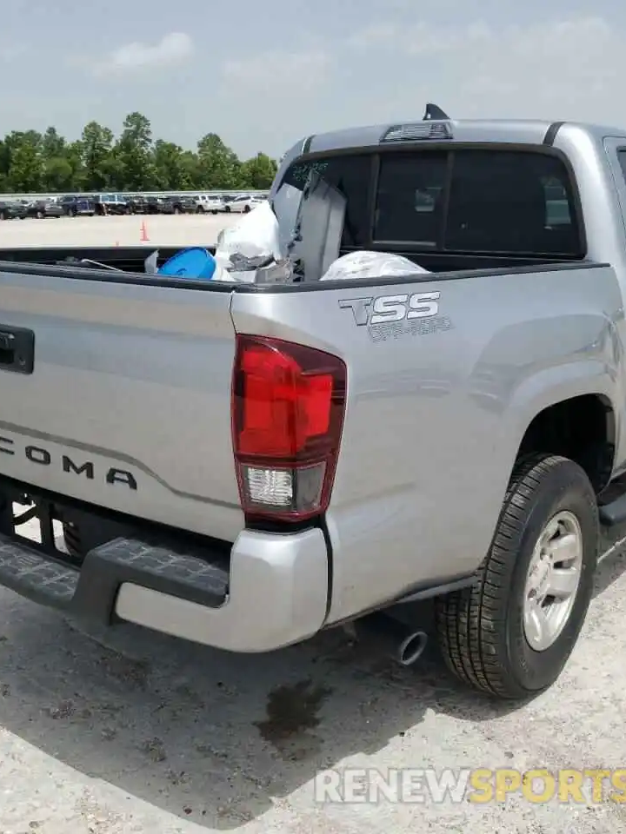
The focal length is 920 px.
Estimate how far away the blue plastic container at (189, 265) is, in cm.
399.2
